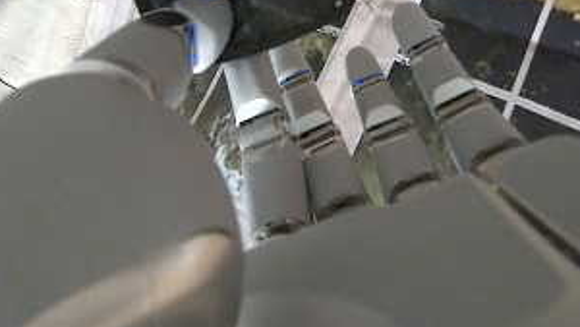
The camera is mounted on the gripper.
(1) Quick one: point 68,10 nearer the lens than point 327,72? (Y/N)
Solution: N
(2) Which of these two is further from the camera: point 561,132, point 377,35?
Solution: From the camera's viewpoint, the farther of point 561,132 and point 377,35 is point 377,35.
(3) which is nearer, point 221,140 or point 505,29
Solution: From the camera's viewpoint, the closer of point 221,140 and point 505,29 is point 505,29.
(4) Distance of point 509,14 from camera < 40 cm? (Y/N)
Solution: Y
(5) For the log: distance between point 221,140 and point 561,132? Give it in centimetres. No need to be exact.
Solution: Going straight from point 221,140 to point 561,132 covers 21 cm.
